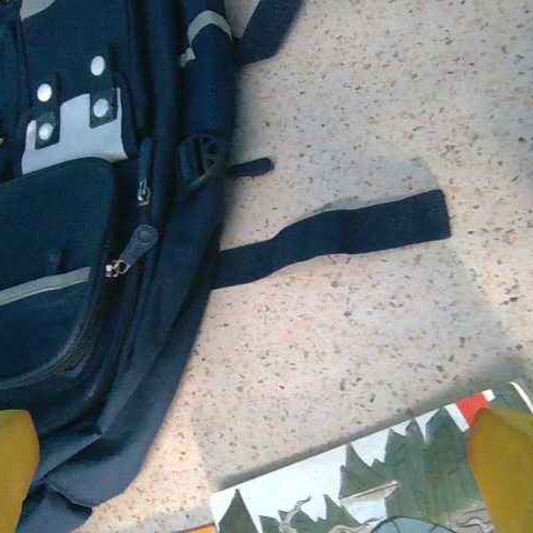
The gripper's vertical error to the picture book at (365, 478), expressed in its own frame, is 103 millimeters down.
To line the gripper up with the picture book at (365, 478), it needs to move 55 millimeters to the right.
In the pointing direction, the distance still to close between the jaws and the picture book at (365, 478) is 70 millimeters.
